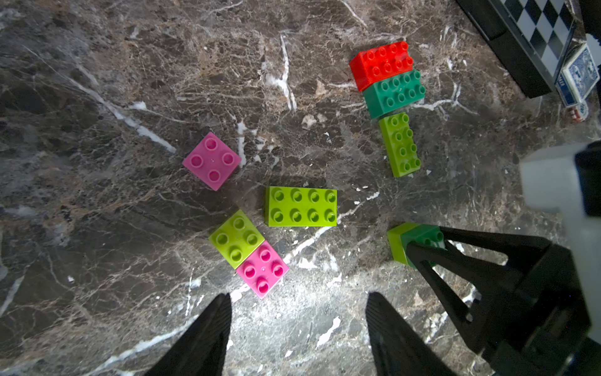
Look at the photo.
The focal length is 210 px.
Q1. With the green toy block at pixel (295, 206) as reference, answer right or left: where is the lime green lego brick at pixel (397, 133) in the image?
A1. right

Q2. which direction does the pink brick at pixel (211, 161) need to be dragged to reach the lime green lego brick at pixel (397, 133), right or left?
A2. right

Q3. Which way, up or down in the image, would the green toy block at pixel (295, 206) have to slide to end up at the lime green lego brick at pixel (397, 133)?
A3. up

